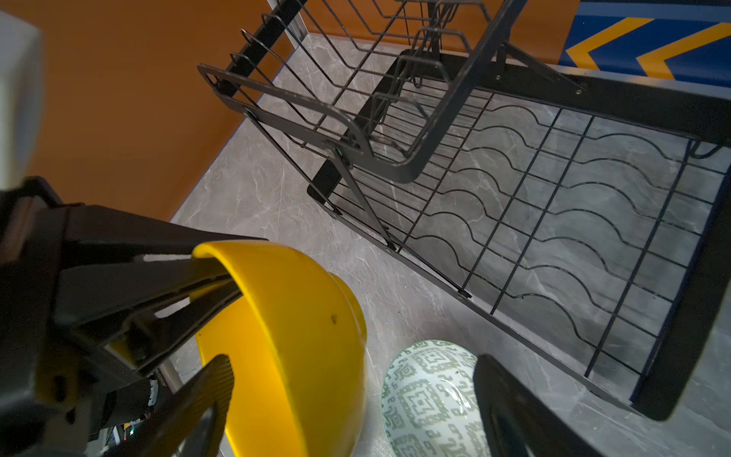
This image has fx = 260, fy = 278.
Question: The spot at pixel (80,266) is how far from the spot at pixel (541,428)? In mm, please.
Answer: 153 mm

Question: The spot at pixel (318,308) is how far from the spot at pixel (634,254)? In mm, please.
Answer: 362 mm

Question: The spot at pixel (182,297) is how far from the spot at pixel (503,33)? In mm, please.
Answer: 209 mm

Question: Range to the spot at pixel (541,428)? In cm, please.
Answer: 6.6 cm

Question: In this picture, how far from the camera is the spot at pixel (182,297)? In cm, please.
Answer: 11.4 cm

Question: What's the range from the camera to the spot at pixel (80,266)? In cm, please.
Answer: 9.3 cm

